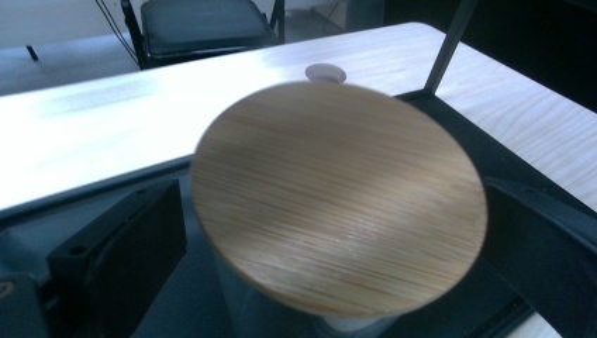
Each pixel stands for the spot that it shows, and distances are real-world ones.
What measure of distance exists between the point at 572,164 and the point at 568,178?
2.5cm

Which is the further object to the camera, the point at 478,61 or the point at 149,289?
the point at 478,61

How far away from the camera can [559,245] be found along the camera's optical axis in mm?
65

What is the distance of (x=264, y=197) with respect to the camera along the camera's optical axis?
63 mm

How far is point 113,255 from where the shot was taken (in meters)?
0.061

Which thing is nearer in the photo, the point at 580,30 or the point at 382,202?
the point at 382,202

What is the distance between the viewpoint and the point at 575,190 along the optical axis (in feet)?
0.872

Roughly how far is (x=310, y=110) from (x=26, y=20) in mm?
1522

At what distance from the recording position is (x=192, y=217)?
202mm

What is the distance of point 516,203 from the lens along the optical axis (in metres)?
0.075

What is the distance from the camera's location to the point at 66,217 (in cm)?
19.5

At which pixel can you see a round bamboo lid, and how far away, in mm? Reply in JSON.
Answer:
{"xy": [338, 193], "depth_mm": 66}

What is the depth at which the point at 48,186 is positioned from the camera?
0.225 m

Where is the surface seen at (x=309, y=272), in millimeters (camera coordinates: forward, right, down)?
(54, 2, 18)

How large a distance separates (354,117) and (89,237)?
6.8 cm

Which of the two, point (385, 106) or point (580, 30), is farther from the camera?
point (580, 30)

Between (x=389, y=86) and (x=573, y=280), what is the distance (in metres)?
0.326

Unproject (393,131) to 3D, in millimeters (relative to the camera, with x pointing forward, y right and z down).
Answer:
(82, 25, -10)
